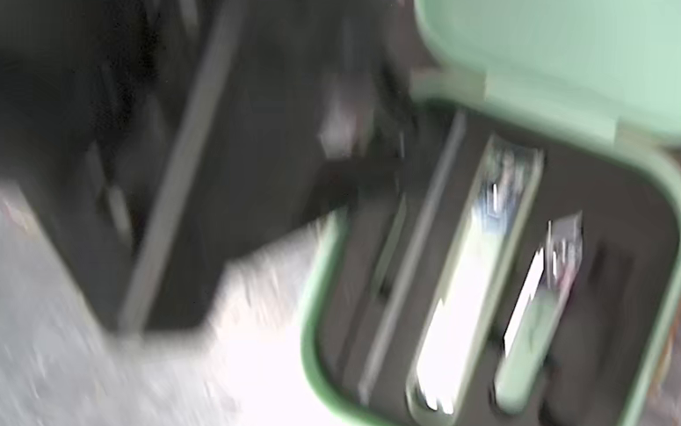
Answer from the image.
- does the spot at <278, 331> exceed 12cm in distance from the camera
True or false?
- True.
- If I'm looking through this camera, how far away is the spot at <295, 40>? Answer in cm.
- Roughly 9.7cm.
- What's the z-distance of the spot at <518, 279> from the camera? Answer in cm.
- Roughly 18.7cm.
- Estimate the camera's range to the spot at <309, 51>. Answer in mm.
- Roughly 100mm.
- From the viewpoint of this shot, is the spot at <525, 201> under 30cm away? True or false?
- True.
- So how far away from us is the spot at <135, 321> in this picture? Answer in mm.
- Roughly 98mm.
